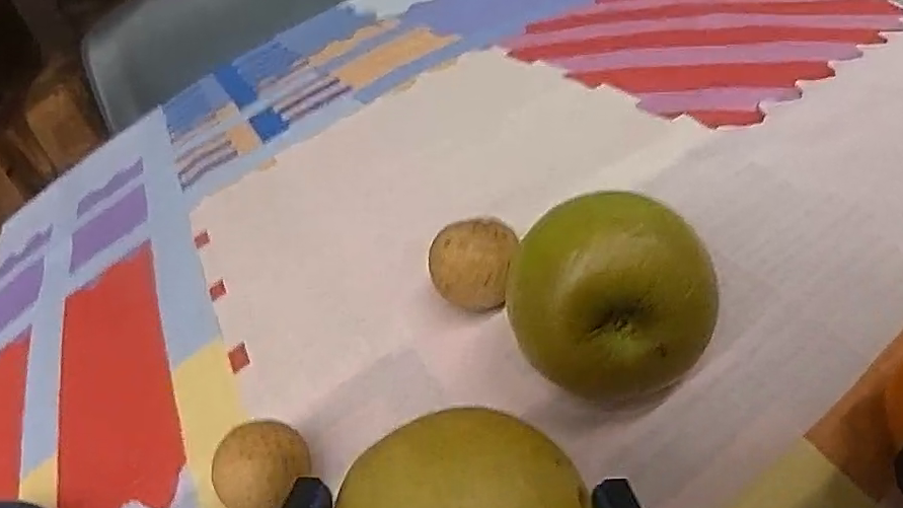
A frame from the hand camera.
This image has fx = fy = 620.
**Question:** With columns numbered from the left edge, is the column shift that would bring the green apple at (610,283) to the centre positive or negative?
A. positive
B. negative
**Answer:** B

**Question:** If the green apple were nudged toward the picture's centre line, which way would it travel, left or right?
A. left
B. right
**Answer:** A

